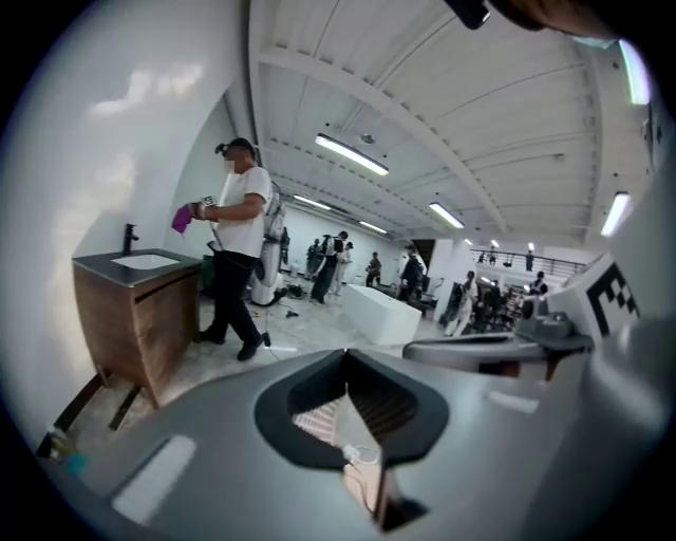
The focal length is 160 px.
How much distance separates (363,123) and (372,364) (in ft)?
7.80

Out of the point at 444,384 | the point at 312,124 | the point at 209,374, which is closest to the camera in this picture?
the point at 444,384

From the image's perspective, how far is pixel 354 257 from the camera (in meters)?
4.23

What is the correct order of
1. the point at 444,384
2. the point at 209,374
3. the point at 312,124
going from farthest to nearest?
the point at 312,124, the point at 209,374, the point at 444,384

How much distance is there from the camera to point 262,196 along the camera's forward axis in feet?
2.94

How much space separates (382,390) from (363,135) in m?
2.48

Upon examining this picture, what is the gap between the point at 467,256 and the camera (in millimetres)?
3392

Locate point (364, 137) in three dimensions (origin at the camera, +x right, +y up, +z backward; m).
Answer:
(0.340, 1.772, -1.749)

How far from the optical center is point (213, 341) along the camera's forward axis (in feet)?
3.50

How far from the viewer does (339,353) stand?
0.318 ft

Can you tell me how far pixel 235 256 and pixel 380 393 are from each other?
44.76 inches

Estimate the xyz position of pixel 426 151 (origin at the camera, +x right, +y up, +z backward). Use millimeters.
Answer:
(1143, 1573, -1660)

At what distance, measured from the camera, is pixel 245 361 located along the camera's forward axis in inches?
40.65

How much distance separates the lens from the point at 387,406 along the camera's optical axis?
64mm

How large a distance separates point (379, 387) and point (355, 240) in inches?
169.92

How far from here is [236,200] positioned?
0.91m

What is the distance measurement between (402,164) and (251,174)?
214.8cm

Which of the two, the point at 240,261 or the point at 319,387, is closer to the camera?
the point at 319,387

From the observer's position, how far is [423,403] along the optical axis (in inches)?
1.81

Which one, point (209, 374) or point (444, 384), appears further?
point (209, 374)

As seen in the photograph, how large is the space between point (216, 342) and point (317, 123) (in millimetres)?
2739

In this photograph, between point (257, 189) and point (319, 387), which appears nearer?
point (319, 387)

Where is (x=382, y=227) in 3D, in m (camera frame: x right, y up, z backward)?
(1.180, 1.171, -4.163)
